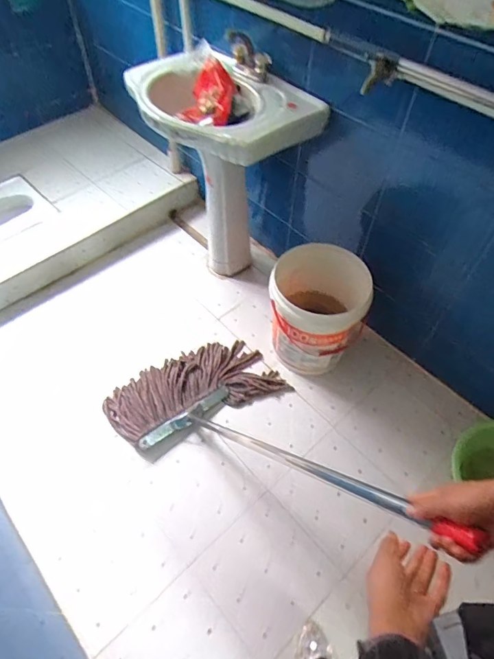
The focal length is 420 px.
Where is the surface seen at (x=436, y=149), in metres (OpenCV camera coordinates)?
(0.486, -0.463, 1.074)

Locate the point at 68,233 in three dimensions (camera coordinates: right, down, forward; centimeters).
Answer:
(-83.8, -45.2, 196.0)

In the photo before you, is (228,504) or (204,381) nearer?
(228,504)

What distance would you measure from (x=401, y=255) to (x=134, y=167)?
4.993 ft

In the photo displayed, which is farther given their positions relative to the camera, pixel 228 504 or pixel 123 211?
pixel 123 211

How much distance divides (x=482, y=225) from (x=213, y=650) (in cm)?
132.0

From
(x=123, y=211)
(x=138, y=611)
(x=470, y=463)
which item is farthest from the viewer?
(x=123, y=211)

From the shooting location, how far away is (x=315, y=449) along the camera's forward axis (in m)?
1.363

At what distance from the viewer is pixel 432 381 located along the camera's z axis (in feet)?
4.919

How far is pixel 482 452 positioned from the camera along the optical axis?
4.243 feet

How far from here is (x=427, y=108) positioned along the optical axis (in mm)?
1006

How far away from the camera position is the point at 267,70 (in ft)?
4.292

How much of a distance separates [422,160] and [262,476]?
102.7 centimetres

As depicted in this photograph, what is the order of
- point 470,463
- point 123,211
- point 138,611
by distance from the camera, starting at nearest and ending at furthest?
point 138,611, point 470,463, point 123,211

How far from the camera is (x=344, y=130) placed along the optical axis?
4.163ft

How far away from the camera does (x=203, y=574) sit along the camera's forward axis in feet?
3.797

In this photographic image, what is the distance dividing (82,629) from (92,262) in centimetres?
139.6

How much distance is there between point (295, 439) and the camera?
1.384 metres

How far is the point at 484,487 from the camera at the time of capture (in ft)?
1.478

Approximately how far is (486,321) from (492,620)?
1089 mm

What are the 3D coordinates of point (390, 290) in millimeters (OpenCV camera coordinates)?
(485, -132, 1417)

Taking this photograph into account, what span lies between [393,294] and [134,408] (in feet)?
3.138

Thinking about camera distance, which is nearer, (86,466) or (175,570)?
(175,570)
